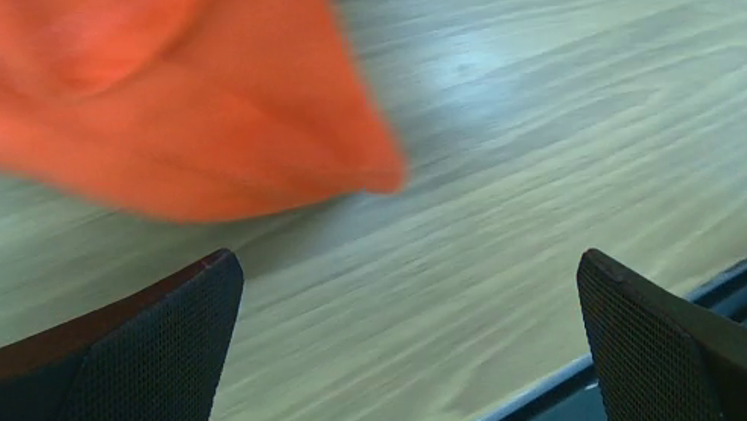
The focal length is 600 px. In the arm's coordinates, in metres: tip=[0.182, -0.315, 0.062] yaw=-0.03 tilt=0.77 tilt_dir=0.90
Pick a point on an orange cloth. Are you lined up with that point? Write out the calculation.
Orange cloth: at (144, 56)
Spot straight below the gripper: (332, 211)
Error right in the picture ~ -0.050 m
Error up in the picture ~ 0.051 m
Picture right, in the arm's axes = (cos(yaw), sin(yaw)) = (cos(-0.03), sin(-0.03)) = (1.000, -0.030)
Picture up, in the arm's axes = (-sin(yaw), cos(yaw)) = (0.030, 1.000)
Move = error right * picture right + error up * picture up = -0.050 * (1.000, -0.030) + 0.051 * (0.030, 1.000) = (-0.048, 0.052) m
Target = tip + move = (0.182, -0.315) + (-0.048, 0.052) = (0.134, -0.263) m
Length of the move = sqrt((-0.048)**2 + 0.052**2) = 0.071 m
Lined up (within 0.02 m)? 0.071 >= 0.02, so no
